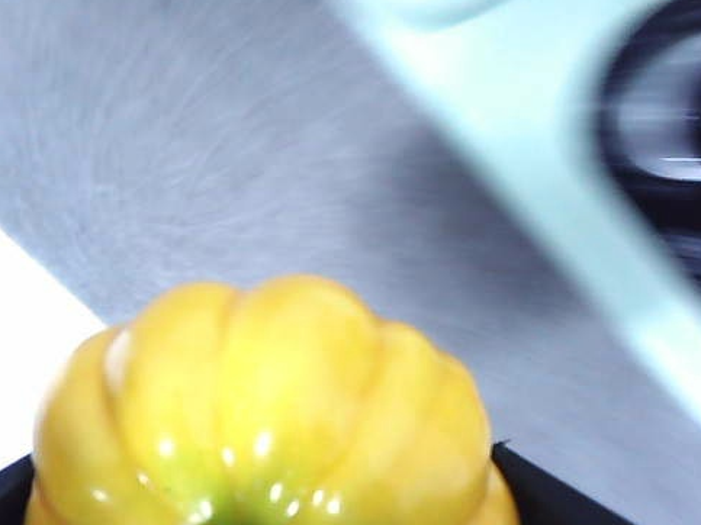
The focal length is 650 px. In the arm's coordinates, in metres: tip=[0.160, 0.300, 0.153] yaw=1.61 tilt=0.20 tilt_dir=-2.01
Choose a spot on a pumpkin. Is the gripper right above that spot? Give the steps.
Pumpkin: pixel (267, 469)
Spot straight below the gripper: (269, 471)
Error right in the image ≈ 0.005 m
Error up in the image ≈ 0.019 m
Image right, in the arm's axes = (cos(yaw), sin(yaw)) = (cos(1.61), sin(1.61)) = (-0.039, 0.999)
Image up, in the arm's axes = (-sin(yaw), cos(yaw)) = (-0.999, -0.039)
Move = error right * image right + error up * image up = 0.005 * (-0.039, 0.999) + 0.019 * (-0.999, -0.039) = (-0.019, 0.004) m
Target = tip + move = (0.160, 0.300) + (-0.019, 0.004) = (0.141, 0.304) m
Length of the move = sqrt((-0.019)^2 + 0.004^2) = 0.019 m
Lined up (within 0.02 m)? 0.019 < 0.02, so yes
